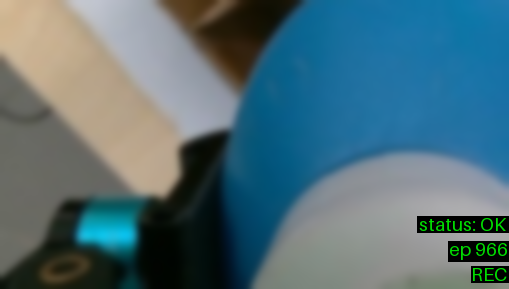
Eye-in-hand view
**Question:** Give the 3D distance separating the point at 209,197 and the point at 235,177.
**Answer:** About 6 millimeters.

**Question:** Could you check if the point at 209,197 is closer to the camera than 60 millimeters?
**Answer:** No

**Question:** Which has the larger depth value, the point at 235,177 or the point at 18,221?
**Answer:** The point at 18,221.

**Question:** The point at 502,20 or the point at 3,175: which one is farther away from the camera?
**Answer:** The point at 3,175, I'd say.

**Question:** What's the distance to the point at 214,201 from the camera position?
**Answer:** Around 92 millimeters.

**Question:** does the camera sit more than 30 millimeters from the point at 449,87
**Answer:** Yes

